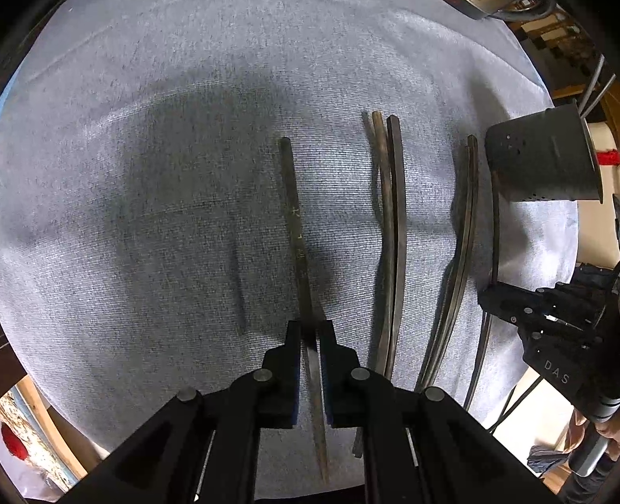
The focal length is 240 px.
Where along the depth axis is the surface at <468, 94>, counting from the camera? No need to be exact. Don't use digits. one hundred forty-six millimetres
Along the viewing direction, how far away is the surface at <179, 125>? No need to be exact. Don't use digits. one hundred one millimetres
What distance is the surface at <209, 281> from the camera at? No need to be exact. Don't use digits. one hundred eleven millimetres
